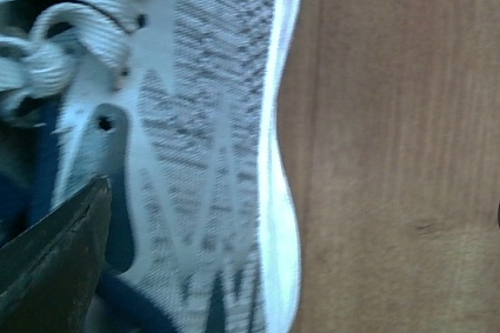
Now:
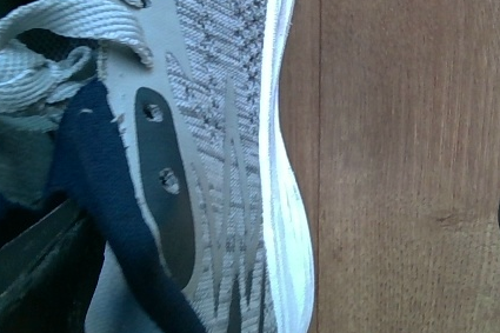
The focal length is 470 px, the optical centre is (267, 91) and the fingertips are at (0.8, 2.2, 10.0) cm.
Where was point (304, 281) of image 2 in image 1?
[290, 281]
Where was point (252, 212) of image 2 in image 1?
[242, 216]
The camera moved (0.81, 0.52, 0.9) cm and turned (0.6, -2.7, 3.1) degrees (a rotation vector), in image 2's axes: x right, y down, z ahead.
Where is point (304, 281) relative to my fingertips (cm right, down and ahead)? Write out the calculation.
Same point in image 1: (290, 281)
Lens distortion: small
Corrected for the turn = (290, 281) rotated by (-0.6, 2.7, -3.1) degrees = (323, 285)
Shift in x = 323 - 304 = 19 px
Pixels from centre = 323 - 267 = 56 px
Depth = (focal length * move right - pixels from centre * move ahead) / shift = (470 * 0.81 - 56 * 0.9) / 19 = (380.7 - 50.4) / 19 = 330.3 / 19 = 17.4 cm
Right of the camera = (x - centre x) * depth / focal length = (304 - 267) * 17.4 / 470 = 1.4 cm
Down from the camera = (y - centre y) * depth / focal length = (281 - 91) * 17.4 / 470 = 7.0 cm
From the fingertips = (right, down, depth) - fingertips = (1.4, 7.0, 17.4) - (0.8, 2.2, 10.0) = (0.6, 4.8, 7.4) cm
Would closing now pinch that exact spot? no
